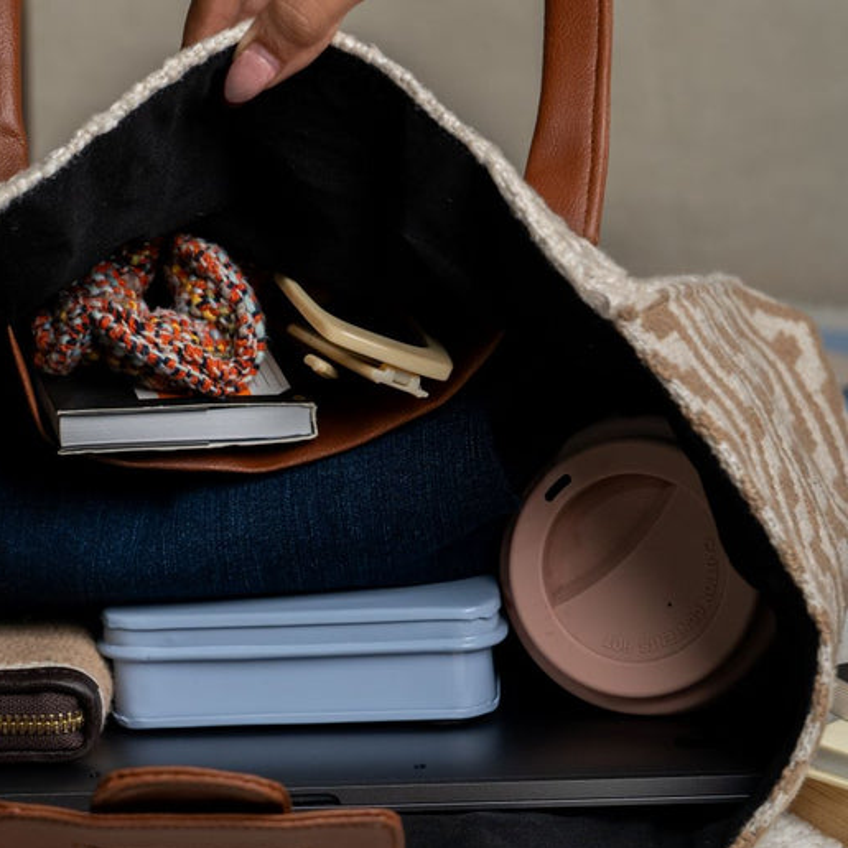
Input: Report the depth value at the container lid located at (321,610).
A. 40.8 cm
B. 11.9 cm
C. 75.5 cm
D. 22.0 cm
Output: C
Input: What is the distance between the pink travel coffee cup located at (629,575) and the container lid located at (321,610), measured point to point?
A. 5.1 cm
B. 10.5 cm
C. 21.5 cm
D. 43.9 cm
Output: B
Input: Could you tell me how far apart the multicolored crochet scrunchie located at (160,335) and the blue plastic container located at (308,656) really are?
A. 21.8 cm
B. 41.0 cm
C. 6.2 cm
D. 11.6 cm
Output: D
Input: Is the separation between the multicolored crochet scrunchie and the camera under 50 cm?
A. Yes
B. No
Output: B
Input: Camera distance of the point at (27,196)?
A. 127.5 cm
B. 68.0 cm
C. 36.2 cm
Output: B
